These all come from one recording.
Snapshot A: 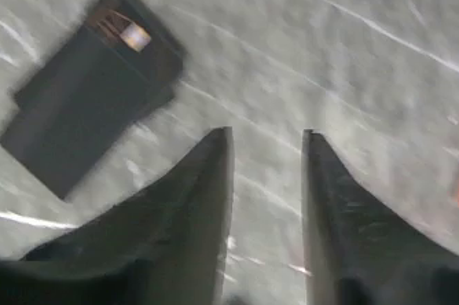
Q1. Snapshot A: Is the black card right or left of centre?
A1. Left.

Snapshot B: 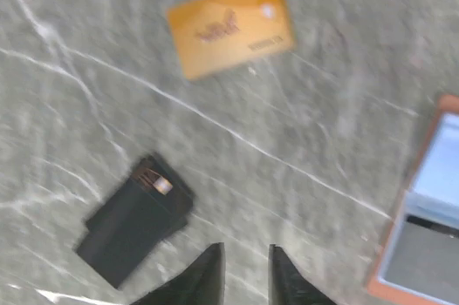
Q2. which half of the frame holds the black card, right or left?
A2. Left.

